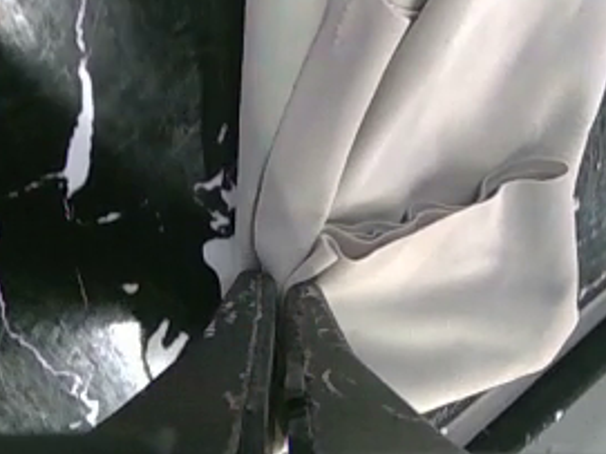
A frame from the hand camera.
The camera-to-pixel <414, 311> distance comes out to 168 millimetres.
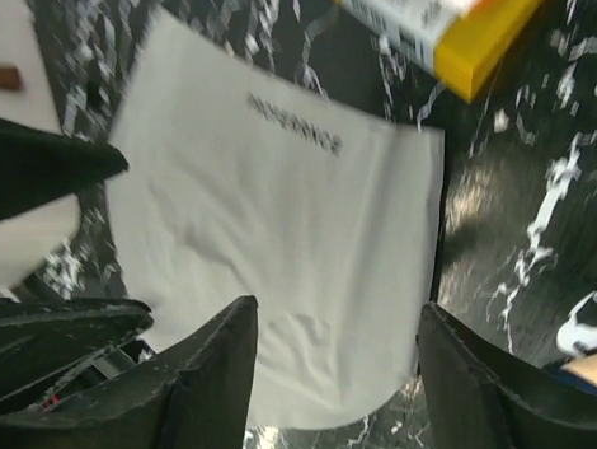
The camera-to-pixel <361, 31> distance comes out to 267 millimetres.
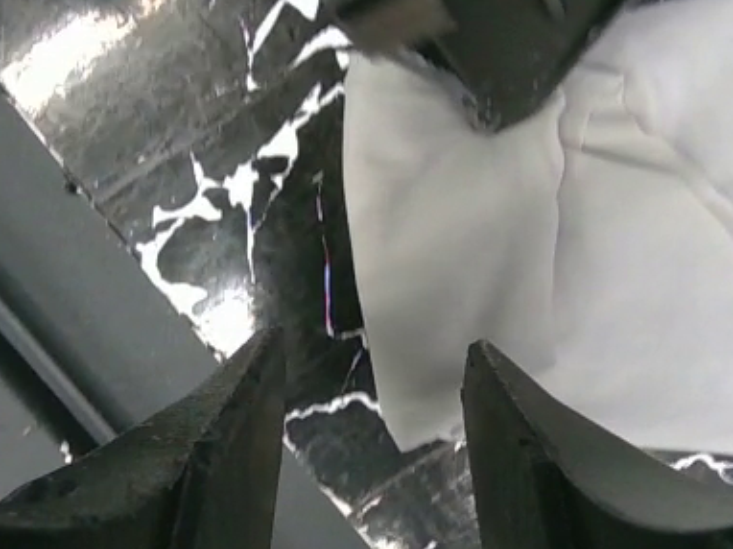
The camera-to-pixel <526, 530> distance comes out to 90 millimetres.
